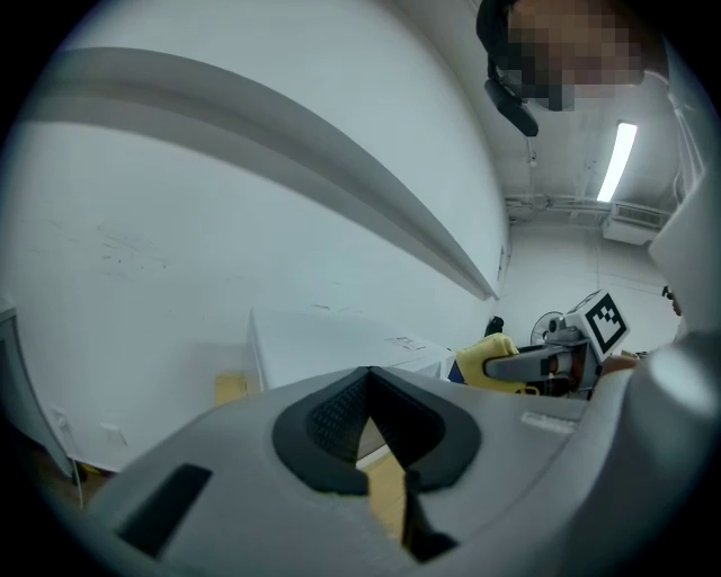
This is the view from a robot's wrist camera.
> Is the cloth at [474, 363] nearer to the camera than the microwave at [327, 345], or the other way round?
cloth
> Say the depth of the spot at [367, 375]. Measure in millimetres. Leave out the unit.
99
> Where along the depth axis is the spot at [285, 186], counting from the camera, in millimetres? Leave out the unit.
451
> The spot at [459, 340] is how far from the camera, in millimetres? Leave out the unit.
1740
> The spot at [353, 191] vs the spot at [283, 330]: is the first one farther from the camera?
Yep.
> How far apart are the cloth at [474, 363] and the spot at [459, 340] in real space, point to point, in millimetres? Leave out the unit.
1903
> Report the depth value at the spot at [372, 326]. Measure in millimetres. Leave out the unit.
488
